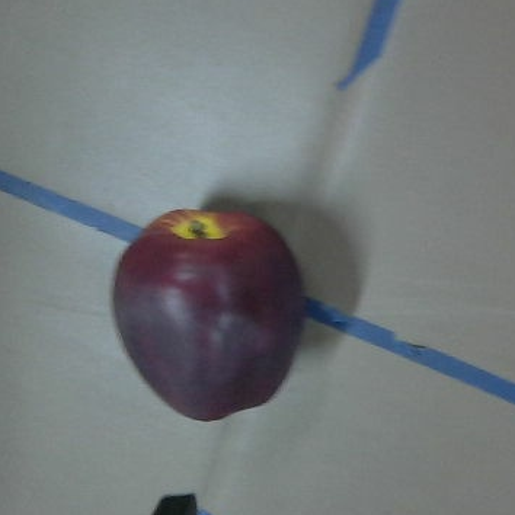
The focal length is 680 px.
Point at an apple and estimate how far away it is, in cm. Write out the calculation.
Pixel: (207, 293)
Edges: (208, 211), (208, 419)
Span in pixels = 419 − 211 = 208 px
True span ≈ 8.5 cm
Depth = focal length × true span ÷ span in pixels = 680 × 8.5 ÷ 208 = 27.8 cm
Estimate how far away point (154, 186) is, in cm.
31.1
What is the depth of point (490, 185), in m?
0.28
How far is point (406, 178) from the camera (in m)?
0.29
